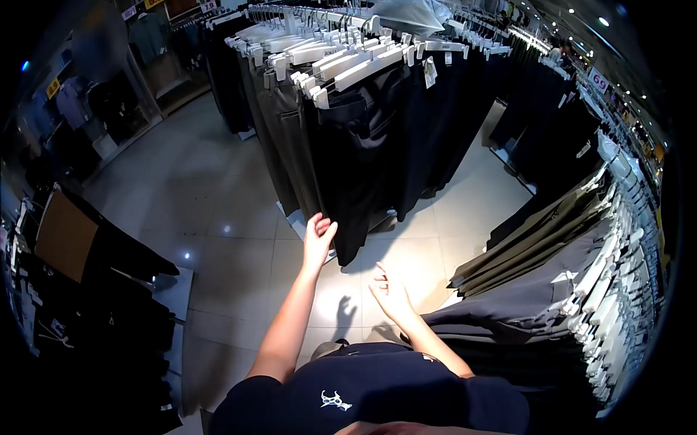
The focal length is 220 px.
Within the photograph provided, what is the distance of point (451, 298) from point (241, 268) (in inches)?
57.33

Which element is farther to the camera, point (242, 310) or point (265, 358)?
point (242, 310)

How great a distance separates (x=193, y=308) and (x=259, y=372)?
1306 millimetres

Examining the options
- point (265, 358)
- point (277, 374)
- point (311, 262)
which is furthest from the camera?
point (311, 262)

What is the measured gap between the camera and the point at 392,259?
141.4cm

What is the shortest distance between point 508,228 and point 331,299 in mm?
1432

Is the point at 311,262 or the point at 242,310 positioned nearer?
the point at 311,262

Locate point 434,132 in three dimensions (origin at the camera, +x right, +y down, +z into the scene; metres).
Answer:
(0.415, -0.307, 0.853)

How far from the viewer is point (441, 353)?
1.079ft

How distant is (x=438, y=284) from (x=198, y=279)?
167.7cm

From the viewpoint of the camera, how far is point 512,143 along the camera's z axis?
68.63 inches

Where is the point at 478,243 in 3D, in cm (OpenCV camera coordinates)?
(110.9, 30.9, 147.6)

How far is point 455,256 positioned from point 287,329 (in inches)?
55.45

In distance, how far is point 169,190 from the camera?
4.604 feet

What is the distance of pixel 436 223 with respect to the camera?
5.170 feet

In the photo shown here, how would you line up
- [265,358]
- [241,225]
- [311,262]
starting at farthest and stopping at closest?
[241,225] > [311,262] > [265,358]

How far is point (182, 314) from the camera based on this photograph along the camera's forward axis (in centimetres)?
106.4

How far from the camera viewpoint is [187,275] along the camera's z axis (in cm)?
129.5

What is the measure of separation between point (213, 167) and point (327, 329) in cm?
161.5

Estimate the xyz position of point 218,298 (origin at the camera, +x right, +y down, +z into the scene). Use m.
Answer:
(-0.800, 0.636, 1.256)

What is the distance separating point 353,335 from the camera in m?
1.182

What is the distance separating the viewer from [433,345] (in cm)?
34.3
